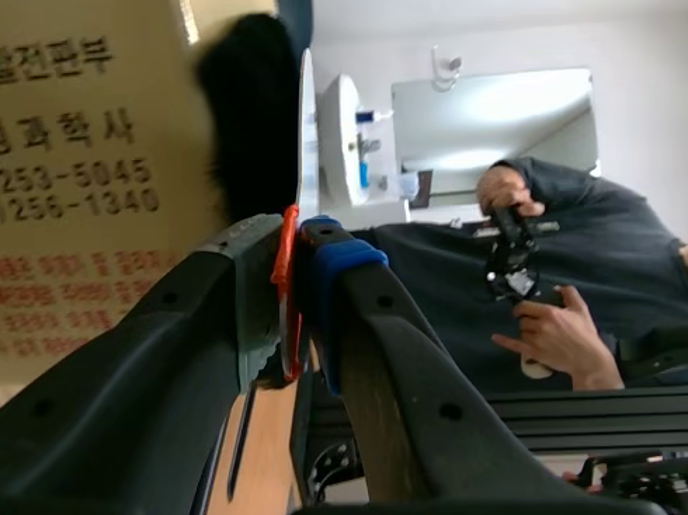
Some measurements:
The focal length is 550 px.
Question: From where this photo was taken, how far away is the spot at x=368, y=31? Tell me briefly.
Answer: In this image, the depth of the spot at x=368, y=31 is roughly 272.8 centimeters.

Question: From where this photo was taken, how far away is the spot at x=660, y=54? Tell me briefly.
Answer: In this image, the depth of the spot at x=660, y=54 is roughly 262.7 centimeters.

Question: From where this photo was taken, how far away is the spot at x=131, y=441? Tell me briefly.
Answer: In this image, the depth of the spot at x=131, y=441 is roughly 7.0 centimeters.

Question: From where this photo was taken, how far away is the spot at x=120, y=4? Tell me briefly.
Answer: In this image, the depth of the spot at x=120, y=4 is roughly 10.7 centimeters.

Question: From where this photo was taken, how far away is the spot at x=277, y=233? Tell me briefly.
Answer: In this image, the depth of the spot at x=277, y=233 is roughly 11.4 centimeters.

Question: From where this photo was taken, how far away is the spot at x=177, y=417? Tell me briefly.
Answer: In this image, the depth of the spot at x=177, y=417 is roughly 8.2 centimeters.

